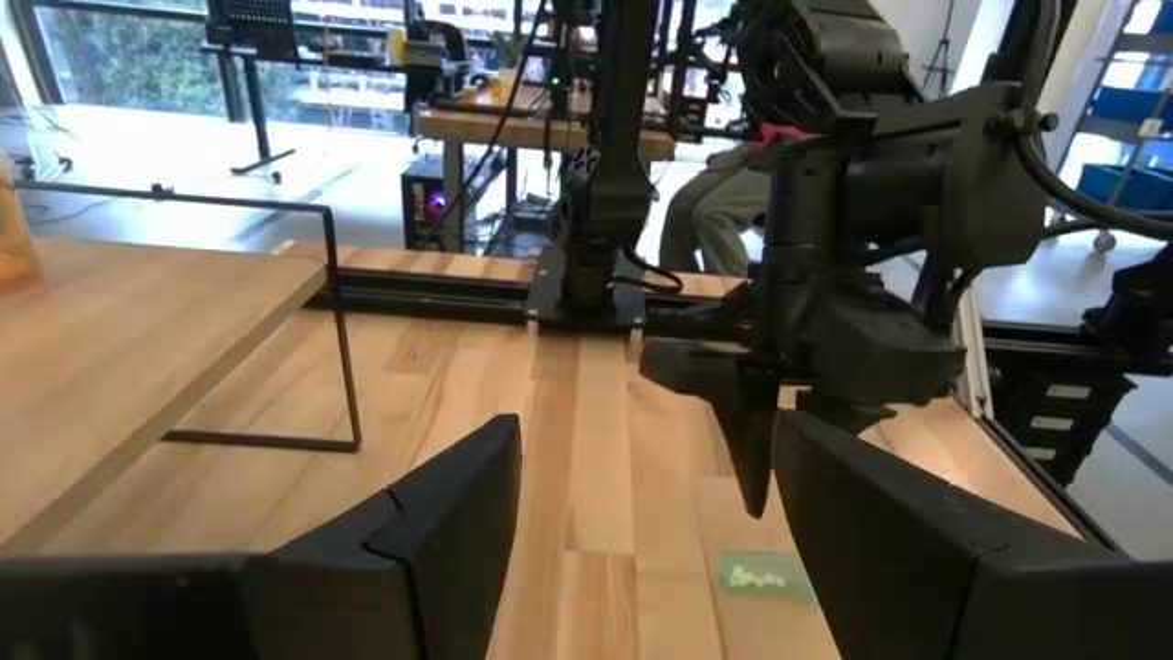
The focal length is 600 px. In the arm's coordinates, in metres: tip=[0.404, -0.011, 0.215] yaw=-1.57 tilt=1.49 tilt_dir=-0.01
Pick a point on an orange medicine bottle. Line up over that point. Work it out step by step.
Orange medicine bottle: at (19, 253)
Going straight down, the gripper lands: below the image
Offset right in the image ~ -0.301 m
Offset up in the image ~ 0.199 m
Image right, in the arm's axes = (cos(yaw), sin(yaw)) = (cos(-1.57), sin(-1.57)) = (0.001, -1.000)
Image up, in the arm's axes = (-sin(yaw), cos(yaw)) = (1.000, 0.001)
Move = offset right * image right + offset up * image up = -0.301 * (0.001, -1.000) + 0.199 * (1.000, 0.001) = (0.199, 0.301) m
New position = tip + move = (0.404, -0.011) + (0.199, 0.301) = (0.603, 0.290) m
Length of the move = sqrt(0.199**2 + 0.301**2) = 0.361 m
Lined up before the move (within 0.02 m)? 0.361 >= 0.02, so no
